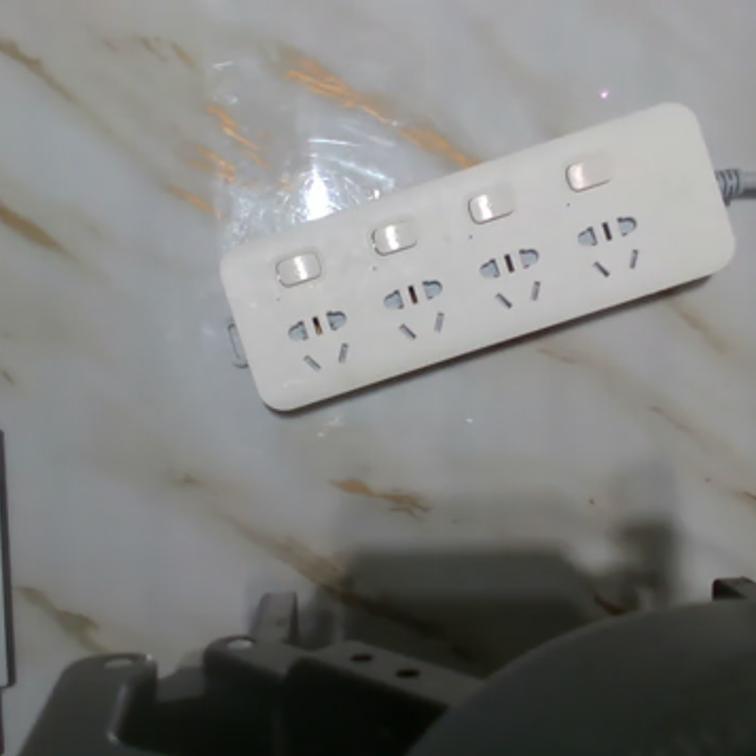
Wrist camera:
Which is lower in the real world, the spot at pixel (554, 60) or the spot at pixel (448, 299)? The spot at pixel (554, 60).
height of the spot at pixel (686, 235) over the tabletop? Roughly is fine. 0.03 metres.
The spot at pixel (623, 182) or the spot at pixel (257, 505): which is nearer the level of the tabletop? The spot at pixel (257, 505).
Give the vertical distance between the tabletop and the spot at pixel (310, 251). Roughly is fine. 0.03 metres.
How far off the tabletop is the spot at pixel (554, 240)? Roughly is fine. 0.03 metres.
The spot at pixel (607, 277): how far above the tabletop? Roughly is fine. 0.03 metres.
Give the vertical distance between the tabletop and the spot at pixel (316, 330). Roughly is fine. 0.03 metres.
